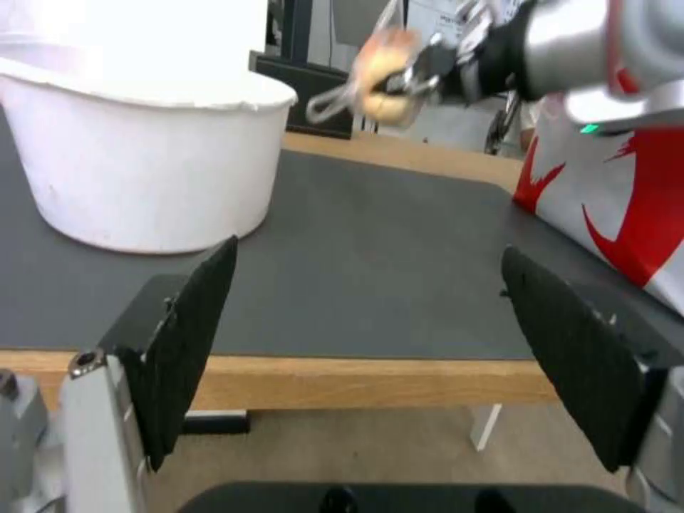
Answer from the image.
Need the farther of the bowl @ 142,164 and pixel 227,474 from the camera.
Pixel 227,474
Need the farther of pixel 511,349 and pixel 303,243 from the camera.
Pixel 303,243
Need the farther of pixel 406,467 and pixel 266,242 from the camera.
Pixel 406,467
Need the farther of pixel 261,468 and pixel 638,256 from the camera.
Pixel 261,468
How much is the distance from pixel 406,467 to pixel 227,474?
0.600 meters
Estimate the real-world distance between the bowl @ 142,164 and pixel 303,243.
0.143 meters
